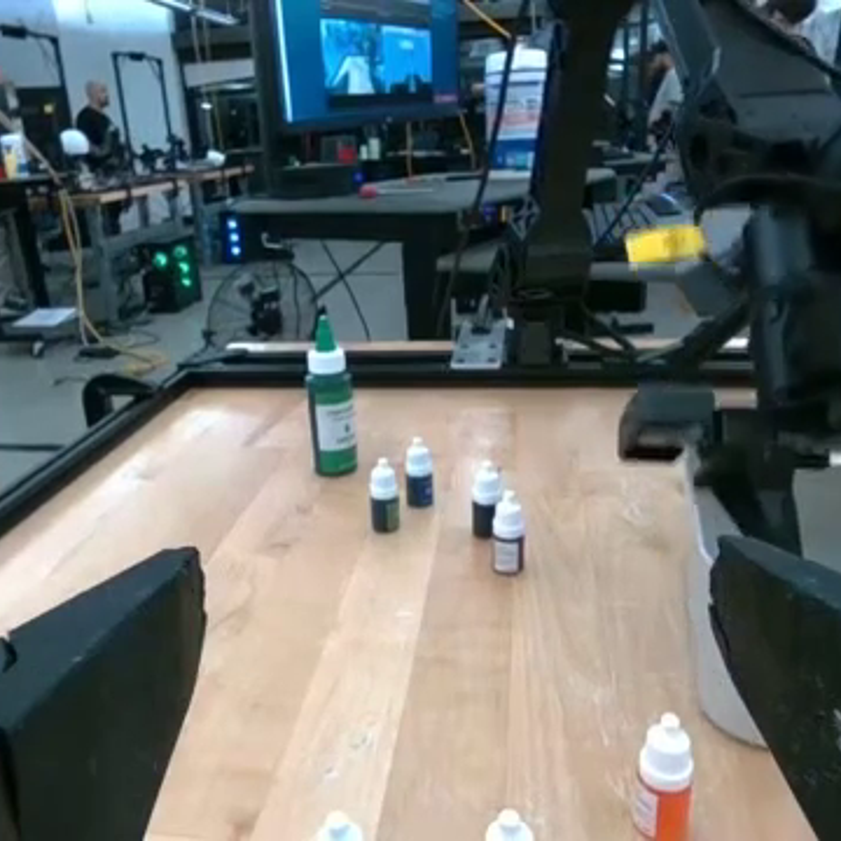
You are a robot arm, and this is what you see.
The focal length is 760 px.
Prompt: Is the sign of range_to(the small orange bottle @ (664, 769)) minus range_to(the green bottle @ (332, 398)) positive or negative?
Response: negative

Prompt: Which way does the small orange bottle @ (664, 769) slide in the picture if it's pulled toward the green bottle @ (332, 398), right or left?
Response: left

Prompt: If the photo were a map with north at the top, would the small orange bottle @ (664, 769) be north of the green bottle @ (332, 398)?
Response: no

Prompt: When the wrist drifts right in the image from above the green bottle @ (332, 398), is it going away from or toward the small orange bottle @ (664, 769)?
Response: toward

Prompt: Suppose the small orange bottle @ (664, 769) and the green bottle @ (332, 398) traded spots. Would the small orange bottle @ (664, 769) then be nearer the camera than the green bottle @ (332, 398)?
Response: no

